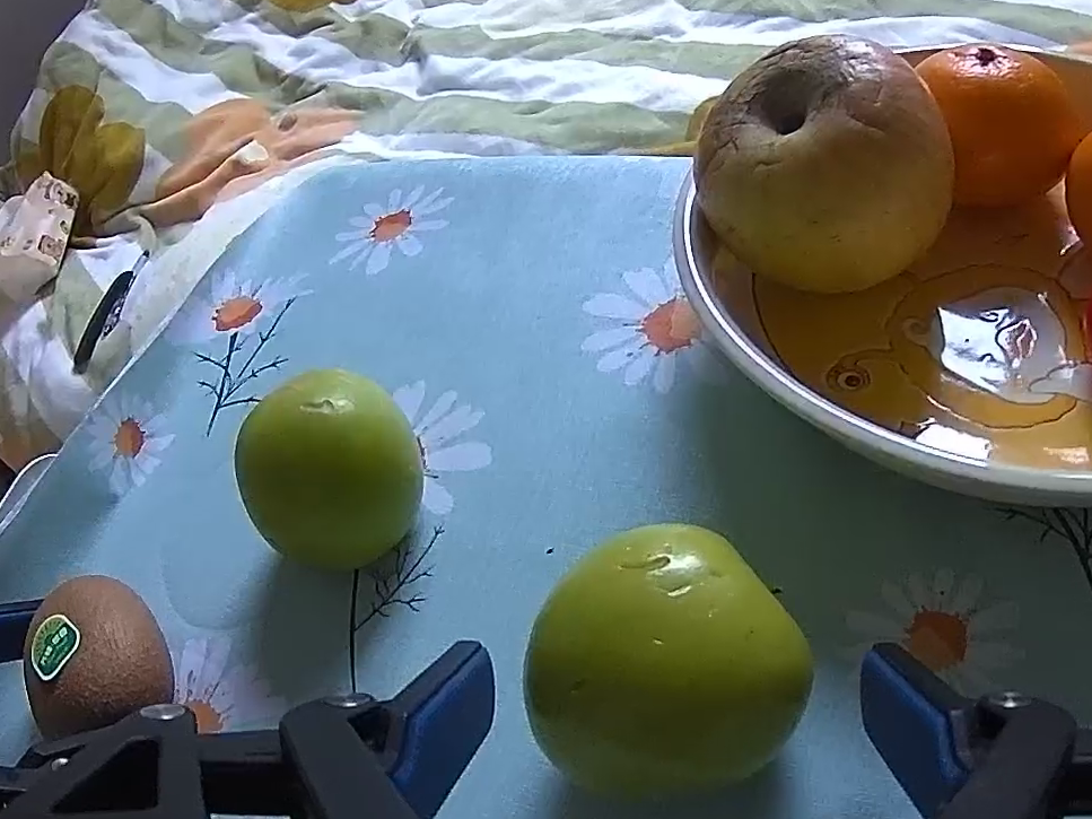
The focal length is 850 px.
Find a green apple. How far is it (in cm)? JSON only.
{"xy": [665, 655], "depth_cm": 12.5}
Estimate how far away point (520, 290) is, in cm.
28.4
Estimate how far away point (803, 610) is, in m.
0.19
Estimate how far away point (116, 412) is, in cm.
26.4
